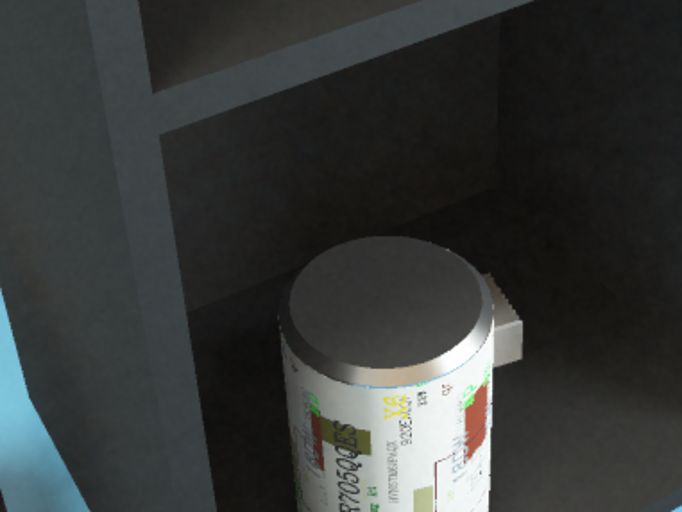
more distant: the surface at (x=355, y=203) or the can at (x=389, y=403) - The surface at (x=355, y=203)
the surface at (x=530, y=221) observed depth - 68.2 cm
the surface at (x=230, y=315) rearward offset from the surface at (x=127, y=491) - 16.7 cm
camera depth of the surface at (x=554, y=119) - 63.0 cm
